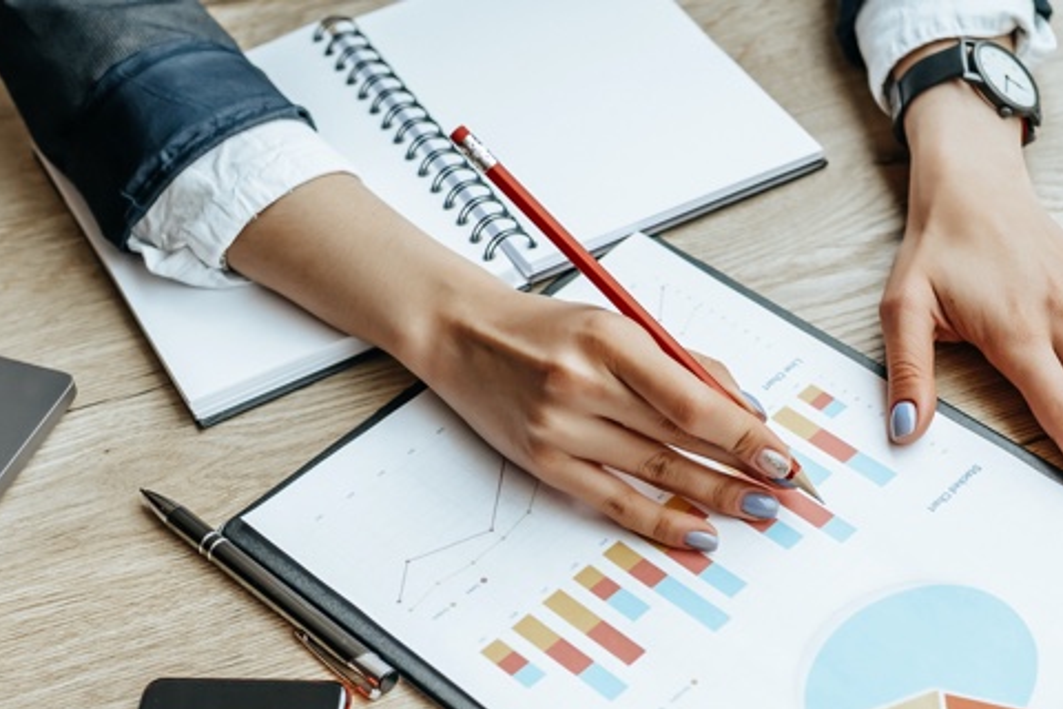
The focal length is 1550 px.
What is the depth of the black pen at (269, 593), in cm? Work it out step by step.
Edges: (139, 490), (389, 692)
Actual size across the line of sight ≈ 14.9 cm
Size in pixels = sqrt((389 - 139)^2 + (692 - 490)^2) = 321 px
Depth = focal length * actual size / size in pixels = 1550 * 14.9 / 321 = 71.9 cm
